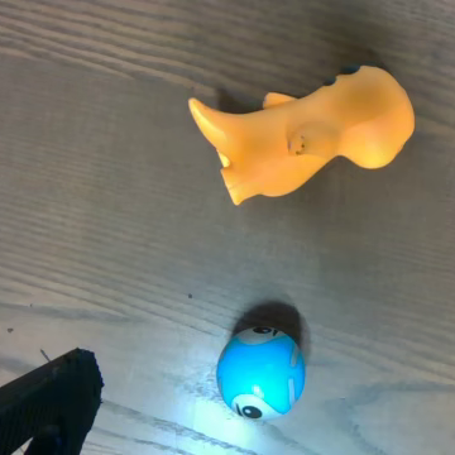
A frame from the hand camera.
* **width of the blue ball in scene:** 56 mm.
